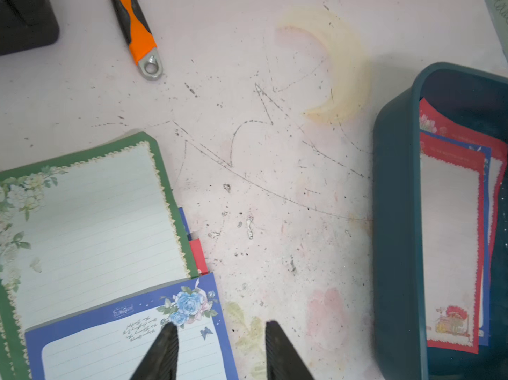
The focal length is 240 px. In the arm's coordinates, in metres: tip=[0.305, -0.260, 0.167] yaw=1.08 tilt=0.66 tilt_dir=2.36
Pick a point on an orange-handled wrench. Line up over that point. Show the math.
Orange-handled wrench: at (134, 25)
Going straight down, the gripper lands at: (190, 282)
Offset right in the image ≈ -0.063 m
Offset up in the image ≈ 0.241 m
Image right, in the arm's axes = (cos(yaw), sin(yaw)) = (cos(1.08), sin(1.08)) = (0.471, 0.882)
Image up, in the arm's axes = (-sin(yaw), cos(yaw)) = (-0.882, 0.471)
Move = offset right × image right + offset up × image up = -0.063 × (0.471, 0.882) + 0.241 × (-0.882, 0.471) = (-0.242, 0.058) m
New position = tip + move = (0.305, -0.260) + (-0.242, 0.058) = (0.063, -0.202) m
Length of the move = √((-0.242)² + 0.058²) = 0.249 m
Lined up to begin with (within 0.02 m)? 0.249 ≥ 0.02, so no
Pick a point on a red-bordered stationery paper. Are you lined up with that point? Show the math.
Red-bordered stationery paper: at (453, 318)
Going straight down, the gripper lands at: (190, 282)
Offset right in the image ≈ 0.324 m
Offset up in the image ≈ -0.053 m
Image right, in the arm's axes = (cos(yaw), sin(yaw)) = (cos(1.08), sin(1.08)) = (0.471, 0.882)
Image up, in the arm's axes = (-sin(yaw), cos(yaw)) = (-0.882, 0.471)
Move = offset right × image right + offset up × image up = 0.324 × (0.471, 0.882) + (-0.053) × (-0.882, 0.471) = (0.199, 0.261) m
New position = tip + move = (0.305, -0.260) + (0.199, 0.261) = (0.504, 0.001) m
Length of the move = √(0.199² + 0.261²) = 0.328 m
Lined up (within 0.02 m)? 0.328 ≥ 0.02, so no
